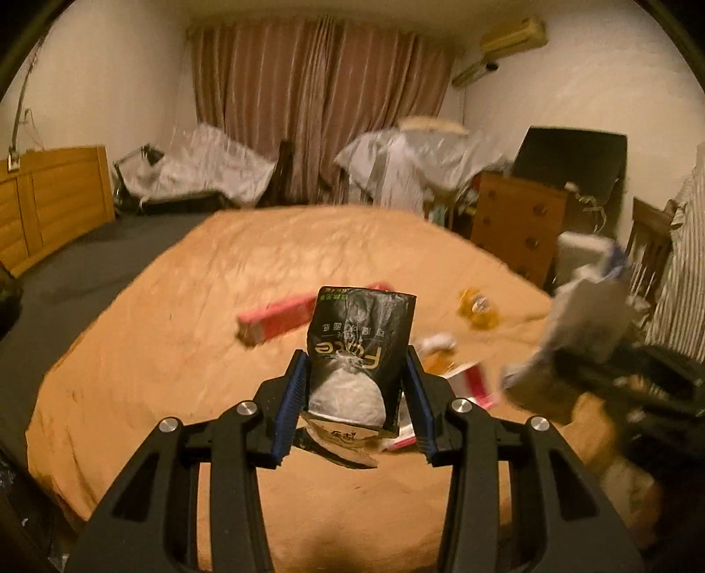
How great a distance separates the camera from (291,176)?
2.29 meters

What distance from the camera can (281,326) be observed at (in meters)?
0.40

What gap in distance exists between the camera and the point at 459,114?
2.33 m

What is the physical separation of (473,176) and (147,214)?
7.518ft

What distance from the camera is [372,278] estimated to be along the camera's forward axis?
63.2 cm

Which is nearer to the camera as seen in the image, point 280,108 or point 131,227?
point 131,227

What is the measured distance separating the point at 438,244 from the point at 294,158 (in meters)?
1.89

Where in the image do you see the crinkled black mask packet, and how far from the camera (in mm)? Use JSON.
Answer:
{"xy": [359, 348], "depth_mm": 109}

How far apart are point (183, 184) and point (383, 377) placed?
1.98 m

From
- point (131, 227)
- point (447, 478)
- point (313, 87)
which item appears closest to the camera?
point (447, 478)

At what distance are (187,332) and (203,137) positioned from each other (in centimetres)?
217.3

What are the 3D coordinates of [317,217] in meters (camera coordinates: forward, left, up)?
(1.168, 0.172, 0.334)

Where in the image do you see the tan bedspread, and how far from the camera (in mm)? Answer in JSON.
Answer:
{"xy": [176, 353], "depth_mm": 339}

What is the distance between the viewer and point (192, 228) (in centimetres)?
100.1

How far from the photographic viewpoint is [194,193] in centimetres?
140.6

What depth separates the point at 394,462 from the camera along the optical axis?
0.23m

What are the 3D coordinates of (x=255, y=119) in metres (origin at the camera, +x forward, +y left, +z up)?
(2.030, 0.939, 1.619)

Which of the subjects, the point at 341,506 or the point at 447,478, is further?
the point at 447,478

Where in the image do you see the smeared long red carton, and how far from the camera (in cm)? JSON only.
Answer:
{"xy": [282, 318], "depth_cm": 40.3}

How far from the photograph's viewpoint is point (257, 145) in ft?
7.09
